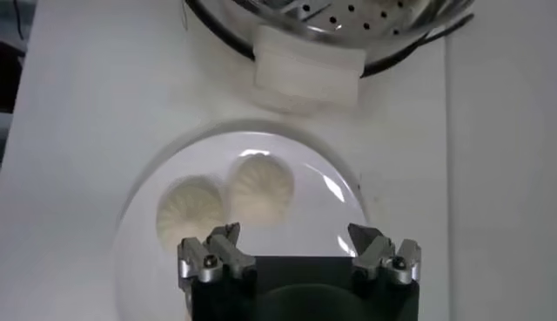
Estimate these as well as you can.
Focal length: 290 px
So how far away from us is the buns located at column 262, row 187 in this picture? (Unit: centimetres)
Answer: Approximately 38 centimetres.
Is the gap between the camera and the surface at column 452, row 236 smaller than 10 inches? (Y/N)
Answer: N.
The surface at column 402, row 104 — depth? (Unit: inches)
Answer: Approximately 17 inches.
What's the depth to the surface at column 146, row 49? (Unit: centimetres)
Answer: Approximately 38 centimetres.
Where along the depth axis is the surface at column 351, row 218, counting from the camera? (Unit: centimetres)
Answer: Approximately 39 centimetres.
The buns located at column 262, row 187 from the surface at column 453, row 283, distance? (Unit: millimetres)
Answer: Approximately 319 millimetres.
